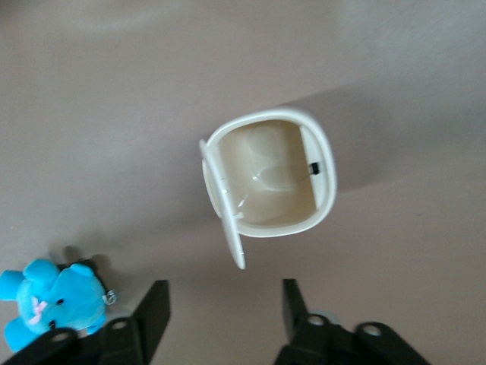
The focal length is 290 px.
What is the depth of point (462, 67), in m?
0.337
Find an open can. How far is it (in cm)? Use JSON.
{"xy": [269, 176], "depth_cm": 39.2}
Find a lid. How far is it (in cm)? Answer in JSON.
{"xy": [222, 201], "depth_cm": 29.7}
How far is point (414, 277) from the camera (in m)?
0.427
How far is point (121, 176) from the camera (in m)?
0.481
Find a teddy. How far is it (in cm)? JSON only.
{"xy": [53, 301], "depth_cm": 45.4}
